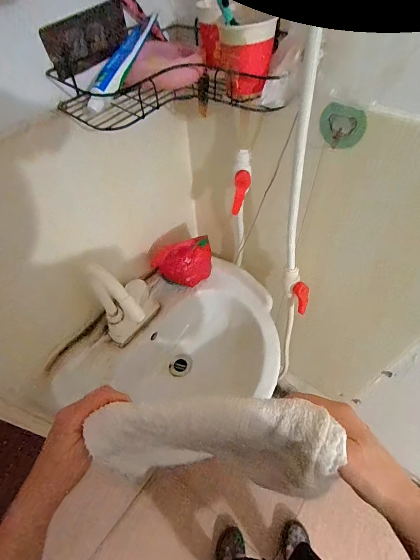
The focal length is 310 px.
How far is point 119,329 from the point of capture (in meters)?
0.696

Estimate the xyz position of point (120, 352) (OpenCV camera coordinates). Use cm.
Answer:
(-21.0, 17.1, 72.6)

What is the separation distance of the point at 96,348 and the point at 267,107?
59.3cm

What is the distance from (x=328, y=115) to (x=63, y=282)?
1.786 ft

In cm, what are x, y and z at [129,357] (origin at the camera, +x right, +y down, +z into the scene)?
(-19.4, 18.7, 74.8)

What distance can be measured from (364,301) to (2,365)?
89.4 cm

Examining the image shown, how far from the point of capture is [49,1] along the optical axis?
380 millimetres

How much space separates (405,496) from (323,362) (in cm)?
79.0

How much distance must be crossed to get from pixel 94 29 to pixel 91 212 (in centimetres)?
28.1

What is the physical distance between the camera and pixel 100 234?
644 mm

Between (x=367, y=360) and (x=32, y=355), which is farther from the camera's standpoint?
(x=367, y=360)

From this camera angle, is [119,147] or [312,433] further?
[119,147]

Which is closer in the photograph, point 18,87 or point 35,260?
point 18,87

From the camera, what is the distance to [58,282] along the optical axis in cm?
60.6

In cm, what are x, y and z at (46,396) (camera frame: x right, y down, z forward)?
(-34.7, 24.8, 65.7)

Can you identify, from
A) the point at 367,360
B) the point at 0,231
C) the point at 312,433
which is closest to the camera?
the point at 312,433

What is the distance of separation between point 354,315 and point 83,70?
0.872 meters

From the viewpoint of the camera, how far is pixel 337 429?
0.896ft

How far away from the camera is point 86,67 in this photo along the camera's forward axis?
1.422 feet

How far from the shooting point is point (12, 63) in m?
0.364

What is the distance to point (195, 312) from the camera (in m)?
0.836

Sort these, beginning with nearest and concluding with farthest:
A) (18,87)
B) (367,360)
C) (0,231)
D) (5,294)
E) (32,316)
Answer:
(18,87)
(0,231)
(5,294)
(32,316)
(367,360)

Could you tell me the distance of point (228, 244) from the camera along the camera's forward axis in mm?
795
